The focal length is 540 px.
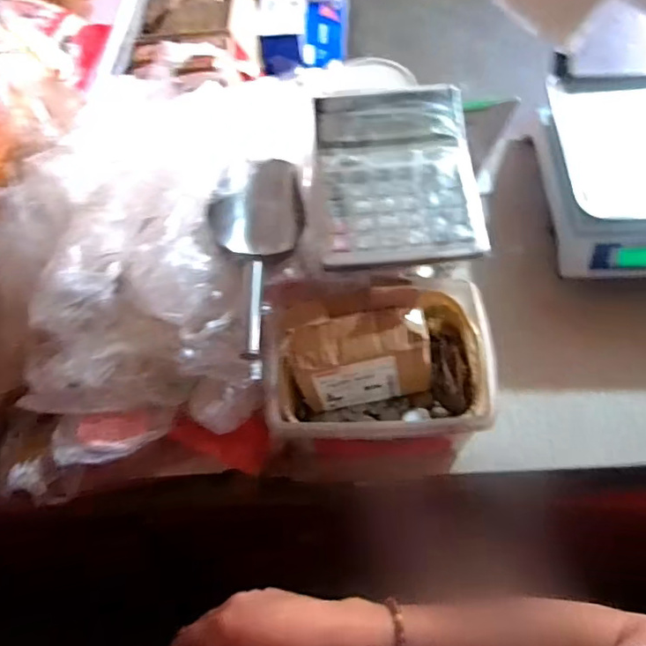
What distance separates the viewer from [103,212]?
20.82 inches

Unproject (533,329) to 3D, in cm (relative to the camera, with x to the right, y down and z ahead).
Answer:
(25.3, 0.8, 62.9)

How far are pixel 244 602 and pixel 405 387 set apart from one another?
23.4 cm

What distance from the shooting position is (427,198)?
507mm

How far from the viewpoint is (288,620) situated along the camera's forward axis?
1.203 ft

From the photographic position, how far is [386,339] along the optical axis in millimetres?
469

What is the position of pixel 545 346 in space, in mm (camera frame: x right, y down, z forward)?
(264, 29, 621)

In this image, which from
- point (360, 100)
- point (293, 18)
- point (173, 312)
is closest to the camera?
point (173, 312)

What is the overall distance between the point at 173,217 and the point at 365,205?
191 millimetres

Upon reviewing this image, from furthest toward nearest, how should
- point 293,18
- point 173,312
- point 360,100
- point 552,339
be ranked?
point 293,18 → point 552,339 → point 360,100 → point 173,312

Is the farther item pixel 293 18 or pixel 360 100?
pixel 293 18

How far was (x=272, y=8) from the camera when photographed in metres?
1.793

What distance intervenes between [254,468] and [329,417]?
0.096 metres

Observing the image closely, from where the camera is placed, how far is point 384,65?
62.7 cm

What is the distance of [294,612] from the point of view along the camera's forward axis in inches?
14.83

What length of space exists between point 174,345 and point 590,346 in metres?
0.471

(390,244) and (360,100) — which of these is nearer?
(390,244)

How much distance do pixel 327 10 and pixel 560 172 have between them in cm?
163.0

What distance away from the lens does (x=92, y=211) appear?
20.63 inches

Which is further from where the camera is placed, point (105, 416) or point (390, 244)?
point (105, 416)

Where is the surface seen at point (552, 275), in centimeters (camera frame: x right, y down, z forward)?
(28.0, -5.7, 64.1)

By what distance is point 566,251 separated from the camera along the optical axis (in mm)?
618

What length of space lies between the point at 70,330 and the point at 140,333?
63 mm
